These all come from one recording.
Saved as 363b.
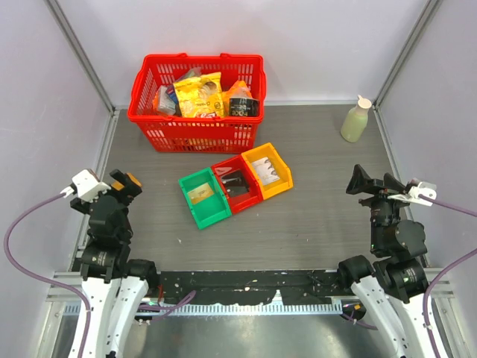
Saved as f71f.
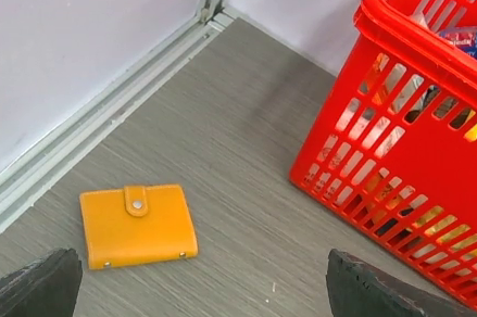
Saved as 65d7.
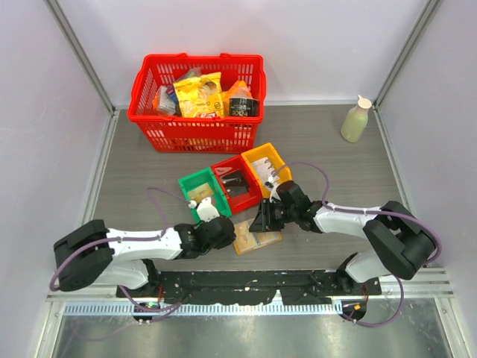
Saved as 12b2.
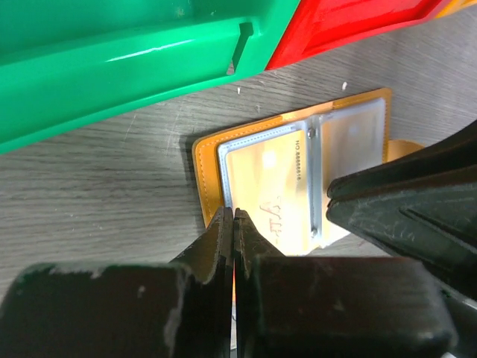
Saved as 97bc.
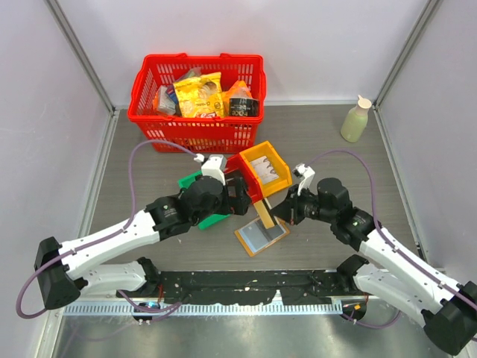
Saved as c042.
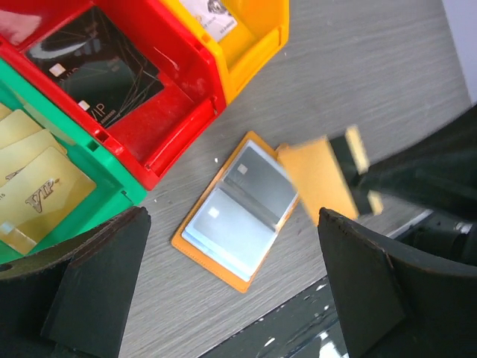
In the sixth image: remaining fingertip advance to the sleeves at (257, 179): 14cm
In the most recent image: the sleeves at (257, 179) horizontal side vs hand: right
